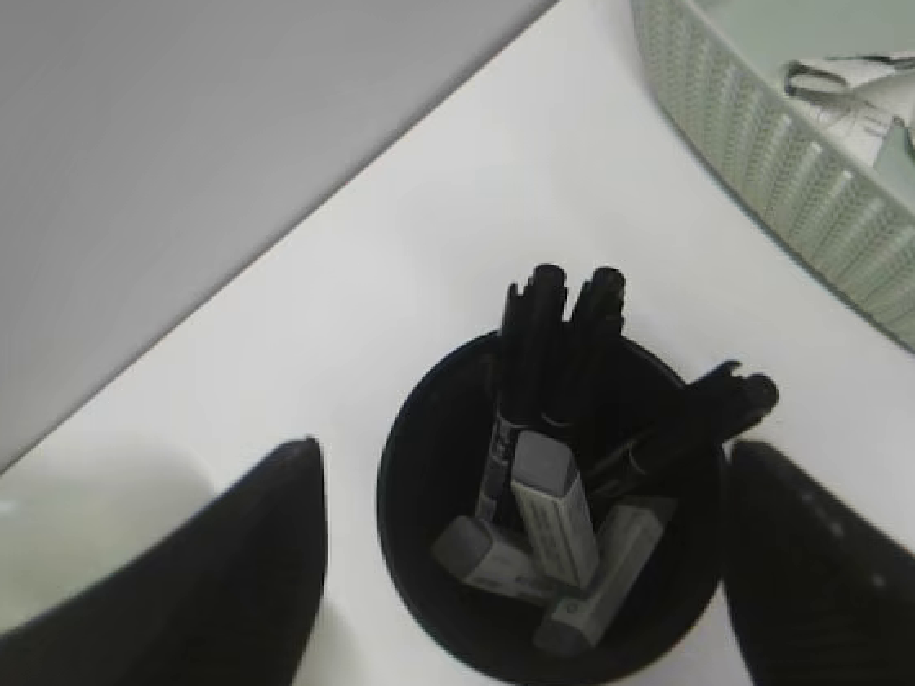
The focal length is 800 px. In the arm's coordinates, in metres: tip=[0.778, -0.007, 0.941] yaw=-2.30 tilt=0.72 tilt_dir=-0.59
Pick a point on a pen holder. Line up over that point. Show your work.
Pen holder: at (433, 454)
Where the gripper would land: (548, 522)
Gap right in the image ≈ -0.030 m
Gap up in the image ≈ 0.017 m
Image right, in the arm's axes = (cos(yaw), sin(yaw)) = (cos(-2.30), sin(-2.30)) = (-0.666, -0.746)
Image up, in the arm's axes = (-sin(yaw), cos(yaw)) = (0.746, -0.666)
Move = gap right × image right + gap up × image up = -0.030 × (-0.666, -0.746) + 0.017 × (0.746, -0.666) = (0.033, 0.011) m
Target = tip + move = (0.778, -0.007) + (0.033, 0.011) = (0.811, 0.004) m
Length of the move = √(0.033² + 0.011²) = 0.035 m
Lined up before moving (within 0.02 m)? 0.035 ≥ 0.02, so no
